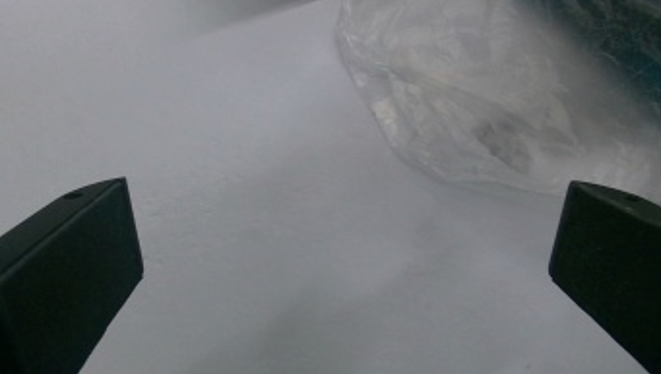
Question: i need the depth for the surface at <340, 233>
[cm]
Answer: 15.7

Question: Out of the surface at <599, 173> and the surface at <264, 88>, which one is the farther away?
Answer: surface at <264, 88>

Question: Estimate depth: the surface at <435, 198>. [cm]
Answer: 16.8

